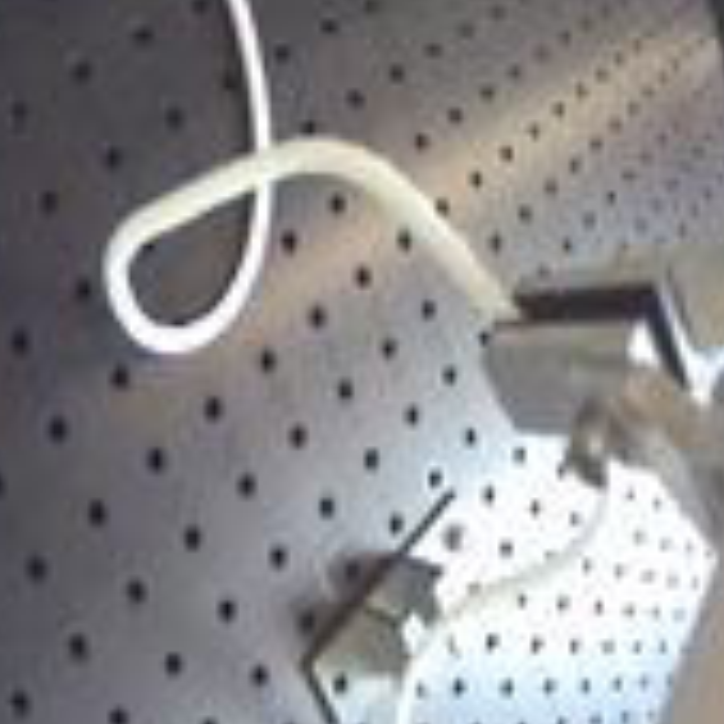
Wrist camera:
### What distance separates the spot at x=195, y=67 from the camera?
It's about 22.2 cm away.

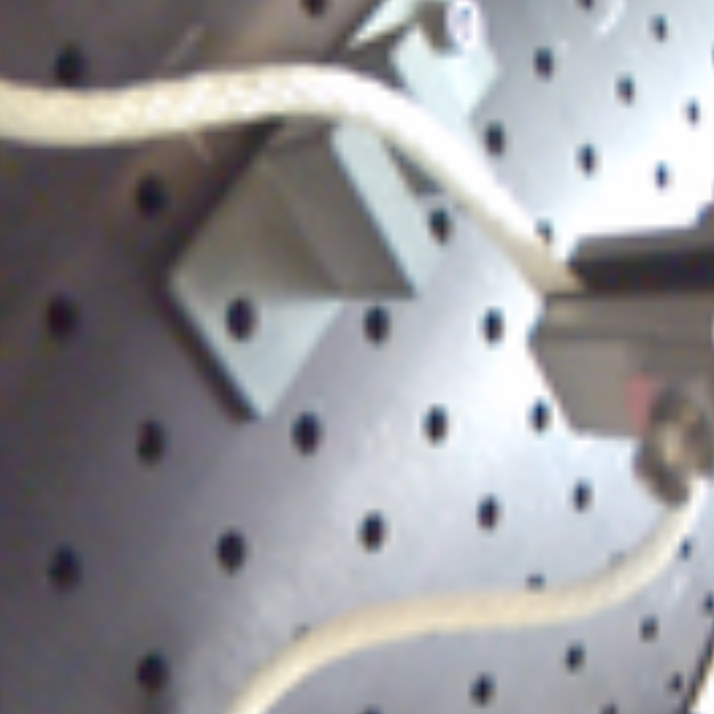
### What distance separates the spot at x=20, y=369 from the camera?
It's about 14.5 cm away.

